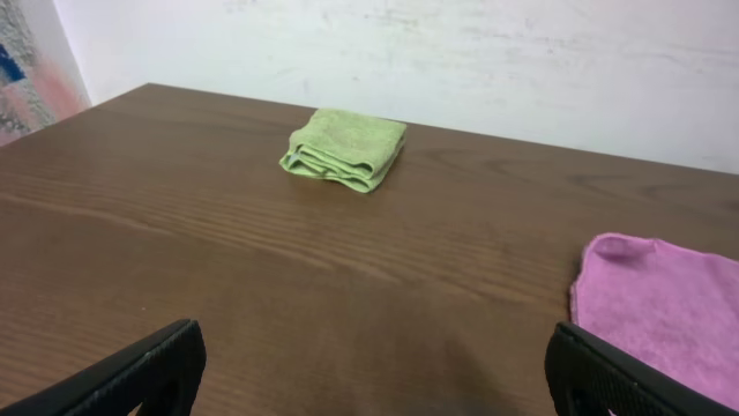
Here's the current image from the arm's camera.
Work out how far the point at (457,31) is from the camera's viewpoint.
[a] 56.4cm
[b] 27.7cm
a

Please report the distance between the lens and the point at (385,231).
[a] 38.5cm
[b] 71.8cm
a

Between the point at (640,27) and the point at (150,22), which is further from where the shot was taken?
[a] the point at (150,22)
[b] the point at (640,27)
a

